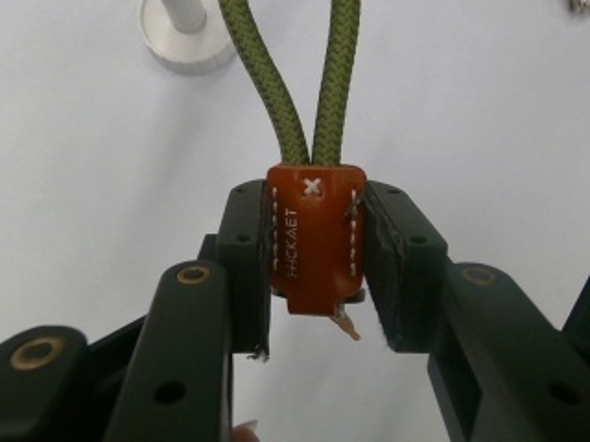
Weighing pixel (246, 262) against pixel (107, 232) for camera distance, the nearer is pixel (246, 262).
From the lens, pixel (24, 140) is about 23.5 centimeters away.
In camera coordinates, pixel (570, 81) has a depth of 24.7 centimeters.
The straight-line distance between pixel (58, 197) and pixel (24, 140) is 4.0 centimeters.
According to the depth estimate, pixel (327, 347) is 23.4 centimeters from the camera.
